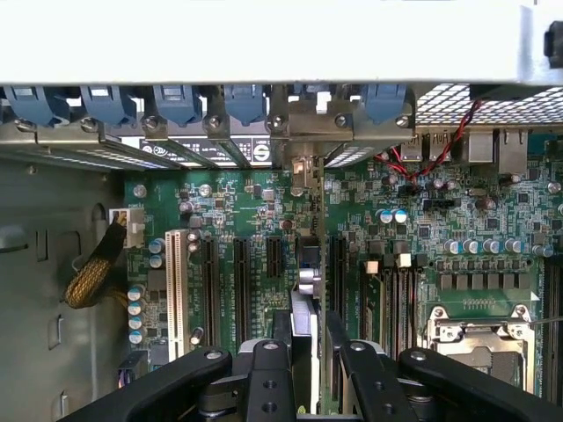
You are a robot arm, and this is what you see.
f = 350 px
Prompt: Give the depth of the blue clips at x=175, y=102 relative to the camera. I need it in cm. Digits only.
Response: 9.8

Prompt: How far from the camera would you say the metal bracket at x=295, y=133 is, in cm? Digits only.
Response: 11.3

Prompt: Determine whether the spot at pixel x=383, y=168 is positioned at a distance of less than 30 centimetres from the camera. (yes/no)
Response: yes

Prompt: how far away is the spot at pixel x=456, y=221 from the camera in this shot
I need it in cm. Digits only.
Response: 22.4

